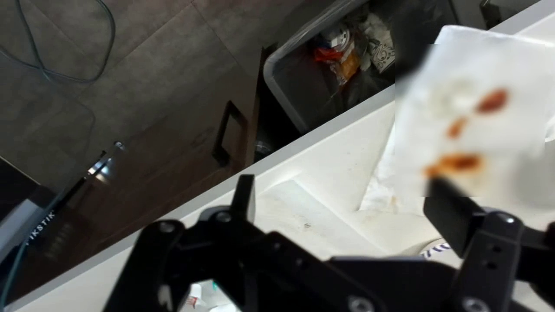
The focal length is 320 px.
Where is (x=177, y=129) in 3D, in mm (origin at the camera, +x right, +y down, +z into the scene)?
(-315, -86, 973)

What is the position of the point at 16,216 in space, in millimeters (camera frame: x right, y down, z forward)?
(-1098, 249, 1325)

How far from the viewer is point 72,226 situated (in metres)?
0.889

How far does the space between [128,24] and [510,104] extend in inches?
45.95

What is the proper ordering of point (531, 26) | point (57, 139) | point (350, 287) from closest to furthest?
point (350, 287)
point (531, 26)
point (57, 139)

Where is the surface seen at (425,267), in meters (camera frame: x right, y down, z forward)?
(0.042, 0.032, 0.093)

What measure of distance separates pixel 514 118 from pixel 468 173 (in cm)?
9.3

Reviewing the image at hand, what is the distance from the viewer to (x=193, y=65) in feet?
3.965

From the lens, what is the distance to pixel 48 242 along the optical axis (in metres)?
0.919

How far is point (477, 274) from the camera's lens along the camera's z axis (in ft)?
0.262

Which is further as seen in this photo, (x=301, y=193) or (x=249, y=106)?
(x=249, y=106)

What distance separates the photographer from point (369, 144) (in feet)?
1.401

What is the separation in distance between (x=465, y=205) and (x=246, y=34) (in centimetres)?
114.4

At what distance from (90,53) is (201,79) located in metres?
0.401

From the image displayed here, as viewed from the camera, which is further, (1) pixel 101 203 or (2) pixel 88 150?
(2) pixel 88 150

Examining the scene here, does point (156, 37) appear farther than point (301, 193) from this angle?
Yes

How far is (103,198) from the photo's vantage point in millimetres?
905

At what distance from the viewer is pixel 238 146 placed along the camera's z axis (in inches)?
23.55

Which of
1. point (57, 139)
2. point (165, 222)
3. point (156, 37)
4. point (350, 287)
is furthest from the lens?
point (57, 139)

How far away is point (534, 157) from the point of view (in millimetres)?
426

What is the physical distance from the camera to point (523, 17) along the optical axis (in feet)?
1.129

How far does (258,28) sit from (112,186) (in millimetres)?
720

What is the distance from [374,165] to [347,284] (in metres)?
0.390
